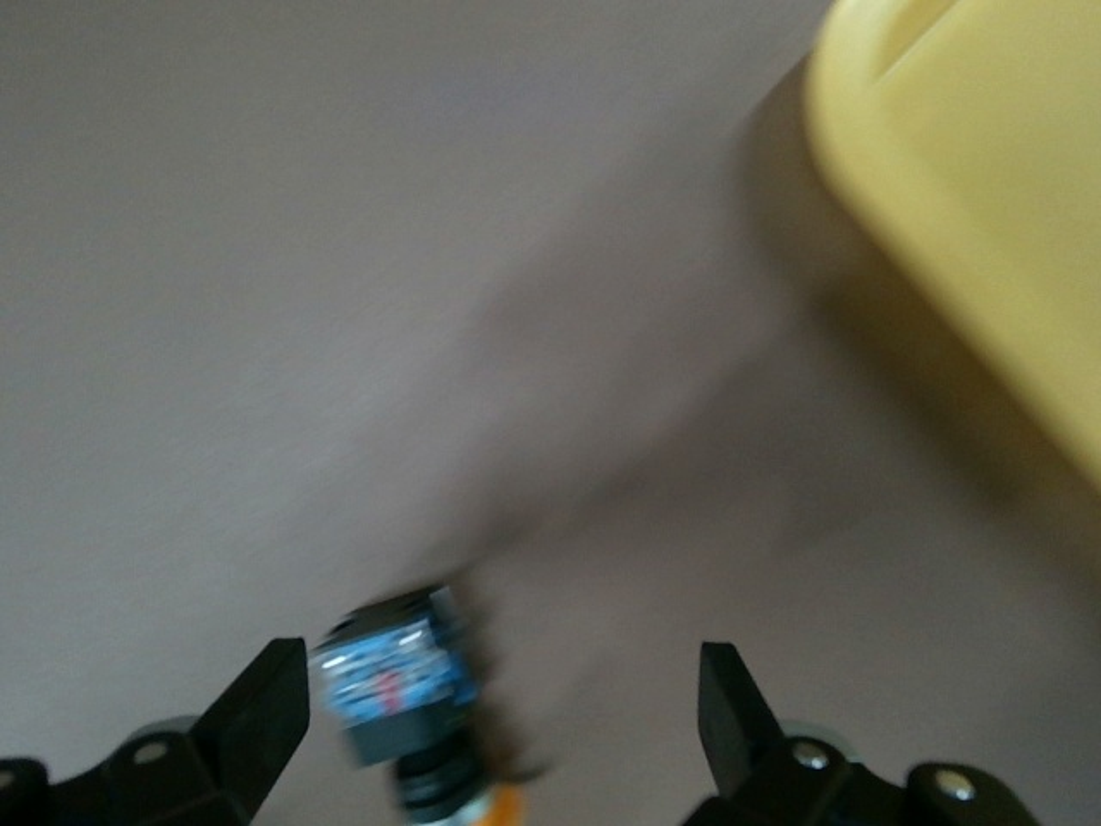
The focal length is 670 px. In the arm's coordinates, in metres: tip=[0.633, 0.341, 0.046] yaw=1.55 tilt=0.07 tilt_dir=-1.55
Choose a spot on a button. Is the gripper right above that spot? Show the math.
Button: pixel (406, 690)
Spot straight below the gripper: (530, 583)
Gap right in the image ≈ -0.033 m
Gap up in the image ≈ -0.020 m
Image right, in the arm's axes = (cos(yaw), sin(yaw)) = (cos(1.55), sin(1.55)) = (0.021, 1.000)
Image up, in the arm's axes = (-sin(yaw), cos(yaw)) = (-1.000, 0.021)
Move = gap right × image right + gap up × image up = -0.033 × (0.021, 1.000) + (-0.020) × (-1.000, 0.021) = (0.019, -0.033) m
New position = tip + move = (0.633, 0.341) + (0.019, -0.033) = (0.652, 0.308) m
Length of the move = √(0.019² + (-0.033)²) = 0.038 m
Lined up (within 0.02 m)? 0.038 ≥ 0.02, so no
